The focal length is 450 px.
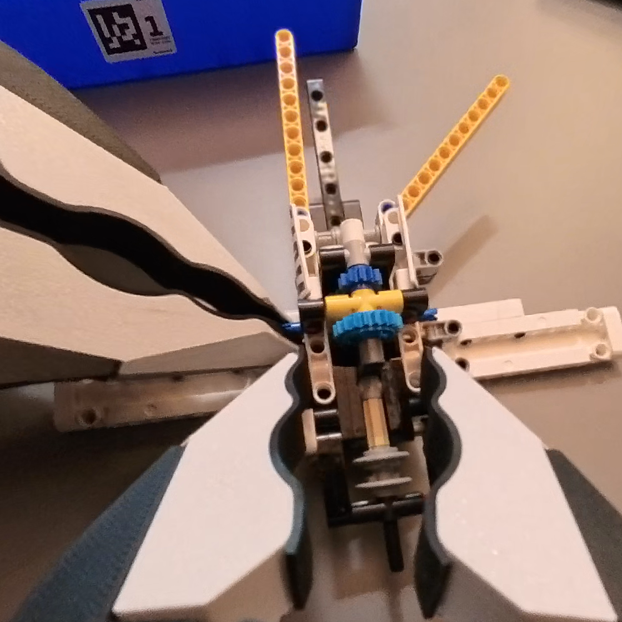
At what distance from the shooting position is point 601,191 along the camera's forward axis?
0.25 m

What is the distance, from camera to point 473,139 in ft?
0.91

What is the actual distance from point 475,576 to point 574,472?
0.109ft

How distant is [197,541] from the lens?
0.227 feet

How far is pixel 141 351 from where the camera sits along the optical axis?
12.1cm

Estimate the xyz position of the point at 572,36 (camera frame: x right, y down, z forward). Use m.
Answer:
(0.187, -0.187, 0.335)

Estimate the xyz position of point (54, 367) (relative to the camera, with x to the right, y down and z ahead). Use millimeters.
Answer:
(-57, 15, 109)

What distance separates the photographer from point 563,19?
0.35m

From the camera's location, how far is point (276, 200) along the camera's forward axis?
10.03 inches

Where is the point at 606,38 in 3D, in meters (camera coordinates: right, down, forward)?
(0.211, -0.186, 0.332)

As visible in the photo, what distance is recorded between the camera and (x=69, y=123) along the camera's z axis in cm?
13.6

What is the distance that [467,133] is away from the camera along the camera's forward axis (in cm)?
20.2

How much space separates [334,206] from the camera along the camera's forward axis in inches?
7.27
